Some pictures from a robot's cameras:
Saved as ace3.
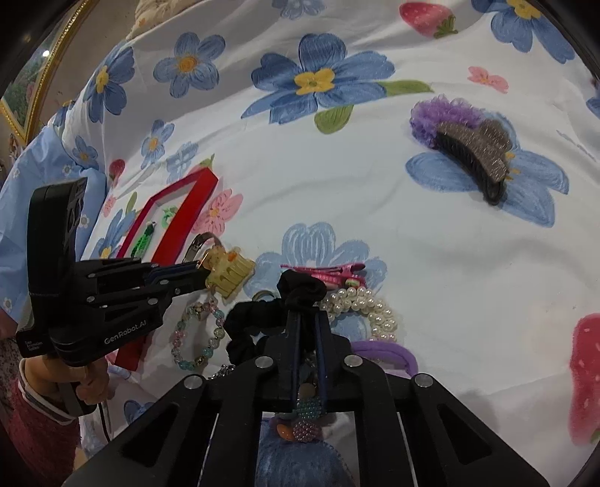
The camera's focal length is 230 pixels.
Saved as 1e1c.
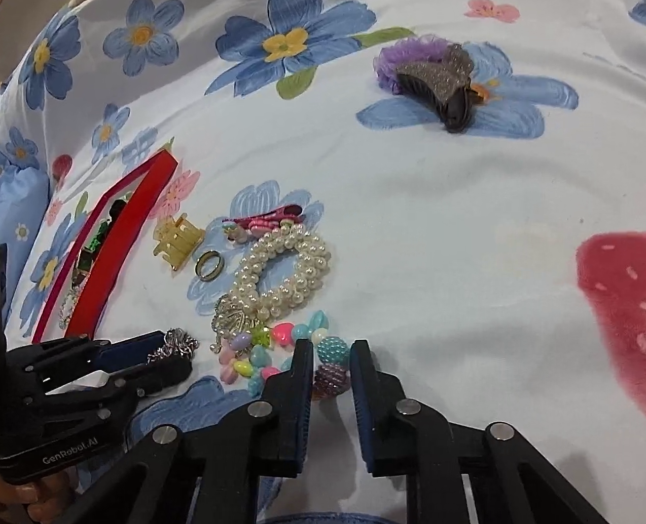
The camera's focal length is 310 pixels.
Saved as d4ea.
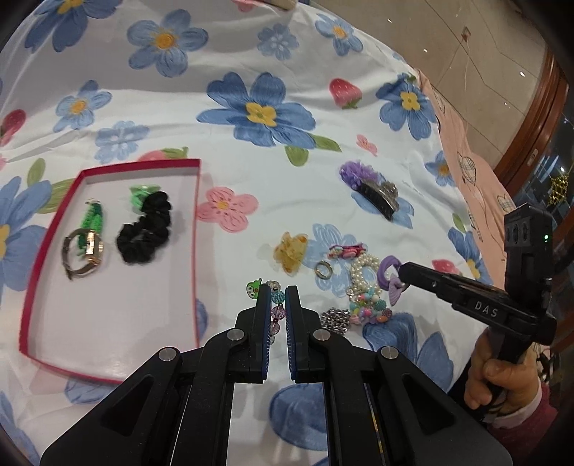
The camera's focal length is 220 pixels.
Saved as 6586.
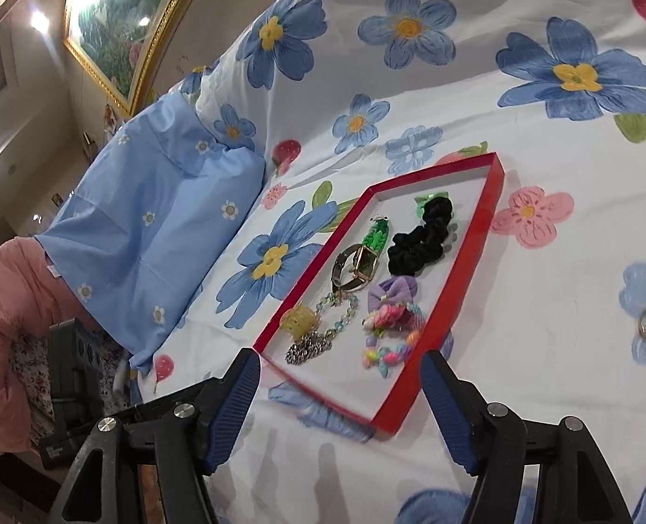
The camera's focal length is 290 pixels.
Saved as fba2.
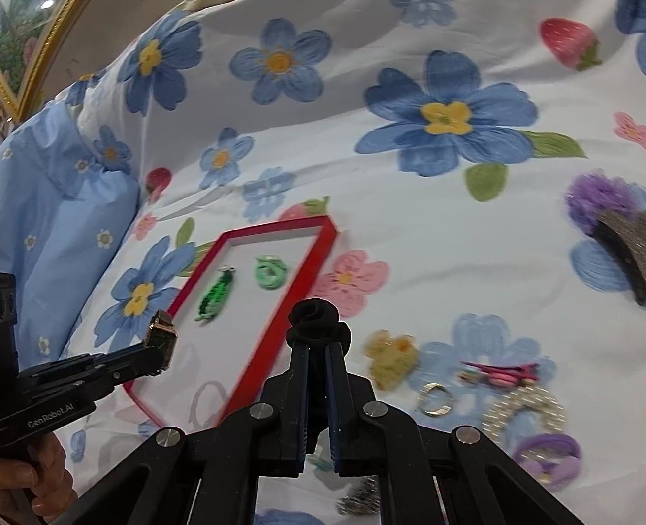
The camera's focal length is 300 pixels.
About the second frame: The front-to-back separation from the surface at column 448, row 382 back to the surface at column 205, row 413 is 24 millimetres.
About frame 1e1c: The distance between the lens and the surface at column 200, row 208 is 264 millimetres.
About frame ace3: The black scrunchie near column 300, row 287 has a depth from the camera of 132 millimetres.
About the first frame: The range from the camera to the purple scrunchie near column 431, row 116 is 174 millimetres.
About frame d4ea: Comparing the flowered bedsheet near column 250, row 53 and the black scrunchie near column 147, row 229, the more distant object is the flowered bedsheet.
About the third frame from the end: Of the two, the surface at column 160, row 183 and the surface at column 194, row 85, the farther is the surface at column 194, row 85.
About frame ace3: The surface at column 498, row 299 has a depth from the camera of 102 millimetres.
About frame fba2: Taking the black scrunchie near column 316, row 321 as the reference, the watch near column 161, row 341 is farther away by 78 millimetres.
